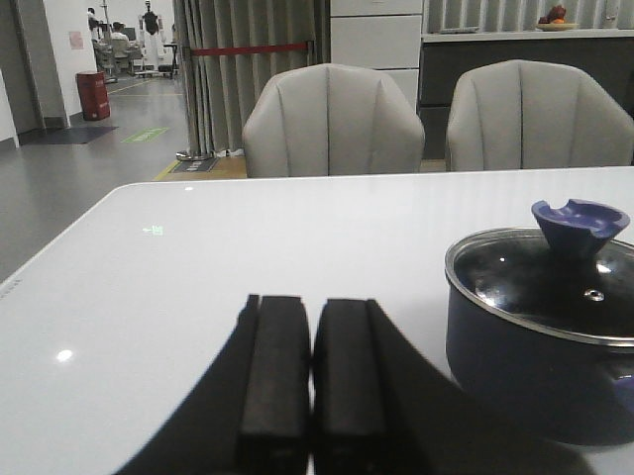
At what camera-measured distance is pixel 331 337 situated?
0.10 m

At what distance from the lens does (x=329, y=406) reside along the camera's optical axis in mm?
83

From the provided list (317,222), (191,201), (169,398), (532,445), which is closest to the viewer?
(532,445)

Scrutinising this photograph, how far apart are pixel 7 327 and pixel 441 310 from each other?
0.41 metres

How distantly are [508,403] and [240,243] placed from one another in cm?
39.0

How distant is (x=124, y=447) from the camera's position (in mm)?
330

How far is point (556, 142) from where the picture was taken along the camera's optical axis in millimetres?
1274

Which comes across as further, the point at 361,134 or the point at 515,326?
the point at 361,134

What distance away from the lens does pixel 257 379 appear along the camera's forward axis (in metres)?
0.08

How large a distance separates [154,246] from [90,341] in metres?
0.20

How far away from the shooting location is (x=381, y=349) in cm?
9.2

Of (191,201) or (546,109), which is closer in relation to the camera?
(191,201)

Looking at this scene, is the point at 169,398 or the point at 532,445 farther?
the point at 169,398

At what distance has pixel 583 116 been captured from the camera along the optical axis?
4.062 ft

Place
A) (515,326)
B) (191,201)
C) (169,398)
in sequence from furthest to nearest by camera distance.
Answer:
(191,201) → (169,398) → (515,326)

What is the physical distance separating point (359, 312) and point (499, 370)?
25.4 centimetres

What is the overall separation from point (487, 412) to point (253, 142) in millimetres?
1153

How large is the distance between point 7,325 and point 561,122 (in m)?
1.27

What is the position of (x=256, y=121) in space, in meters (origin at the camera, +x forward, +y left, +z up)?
(1.208, 0.154, 0.235)

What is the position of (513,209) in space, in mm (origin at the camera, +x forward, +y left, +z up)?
(723, -290, 9)

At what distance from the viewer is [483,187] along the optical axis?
2.674ft

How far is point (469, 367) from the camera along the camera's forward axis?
349 mm

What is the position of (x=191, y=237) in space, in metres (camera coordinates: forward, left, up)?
(0.652, 0.169, -0.029)
